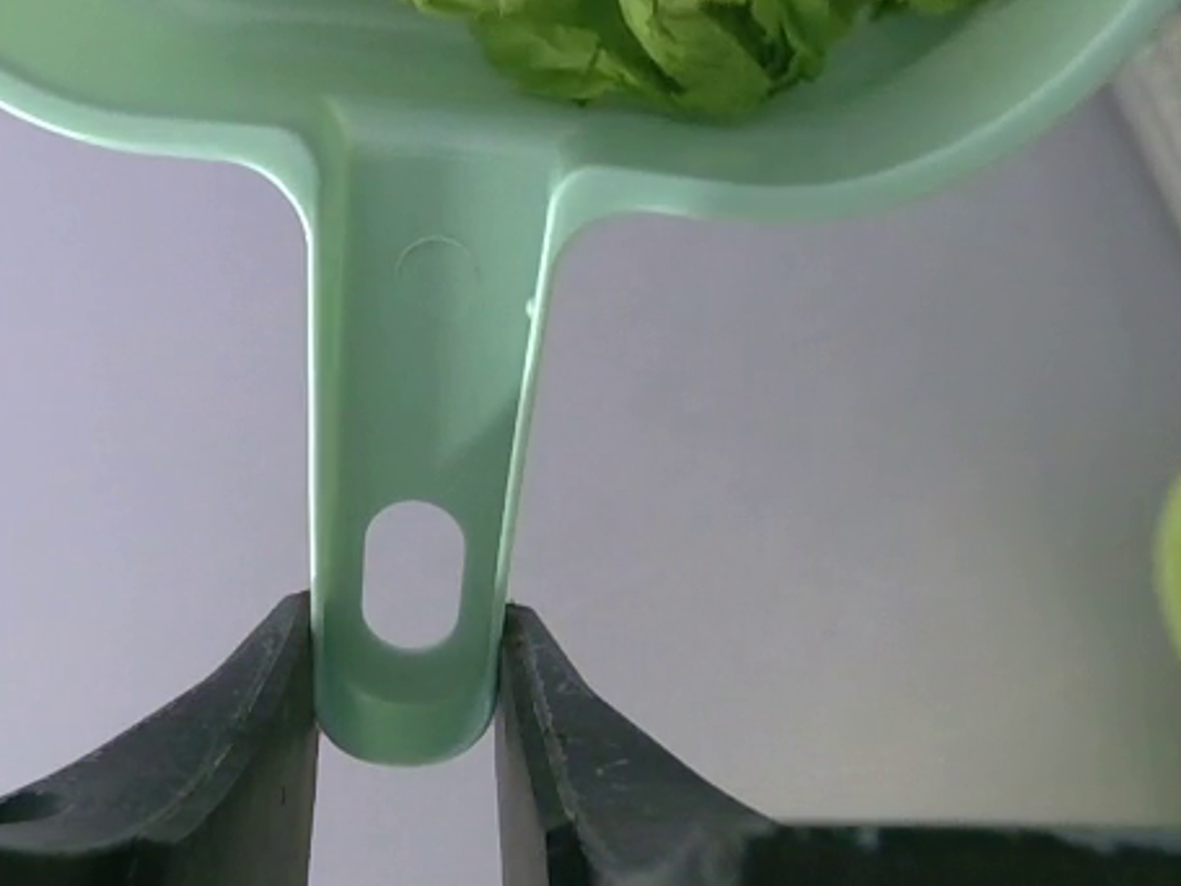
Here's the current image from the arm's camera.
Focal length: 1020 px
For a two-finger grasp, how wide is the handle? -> Around 2.5 centimeters
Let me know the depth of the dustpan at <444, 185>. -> Around 10.6 centimeters
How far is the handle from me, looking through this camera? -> Around 10.9 centimeters
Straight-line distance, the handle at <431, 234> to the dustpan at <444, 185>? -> Around 0.5 centimeters
